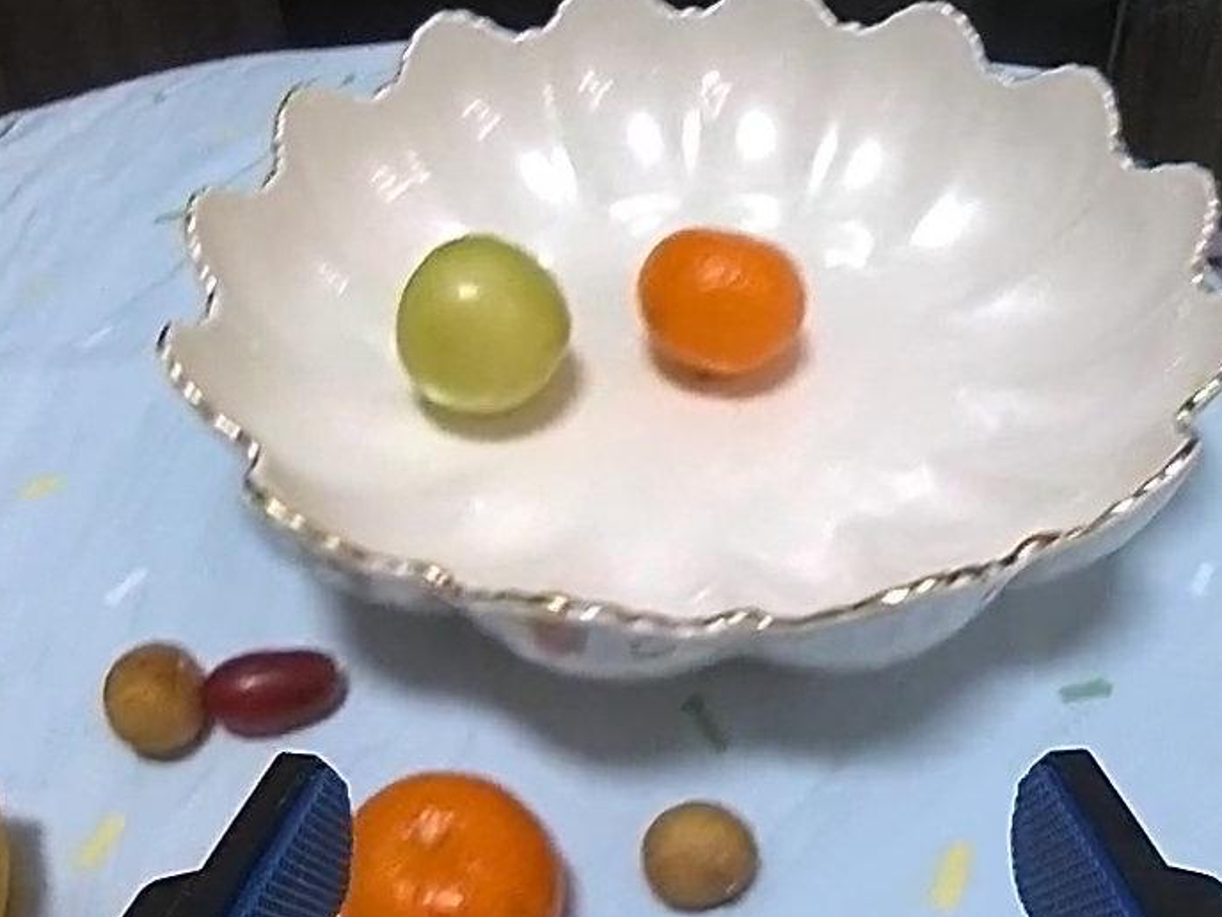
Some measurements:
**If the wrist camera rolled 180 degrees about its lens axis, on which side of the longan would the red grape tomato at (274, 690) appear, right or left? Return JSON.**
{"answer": "right"}

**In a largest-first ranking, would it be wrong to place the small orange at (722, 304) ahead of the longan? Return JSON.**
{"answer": "no"}

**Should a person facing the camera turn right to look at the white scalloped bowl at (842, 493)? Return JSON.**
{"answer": "no"}

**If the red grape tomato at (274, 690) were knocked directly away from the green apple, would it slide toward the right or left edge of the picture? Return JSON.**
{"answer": "left"}

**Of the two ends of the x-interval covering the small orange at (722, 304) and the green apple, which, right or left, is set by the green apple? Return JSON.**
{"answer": "left"}

